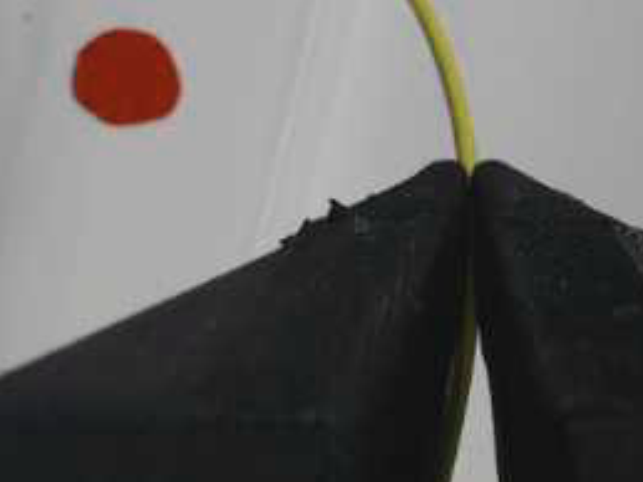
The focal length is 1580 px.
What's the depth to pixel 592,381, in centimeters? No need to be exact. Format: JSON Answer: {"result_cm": 8}
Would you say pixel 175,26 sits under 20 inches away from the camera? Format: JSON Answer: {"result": true}
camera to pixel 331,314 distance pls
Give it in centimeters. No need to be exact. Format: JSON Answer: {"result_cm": 10}
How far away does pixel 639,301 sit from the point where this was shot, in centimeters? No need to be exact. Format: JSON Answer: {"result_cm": 10}
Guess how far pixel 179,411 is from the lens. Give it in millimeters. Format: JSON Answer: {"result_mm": 77}
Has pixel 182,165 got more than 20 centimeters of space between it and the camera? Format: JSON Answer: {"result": true}
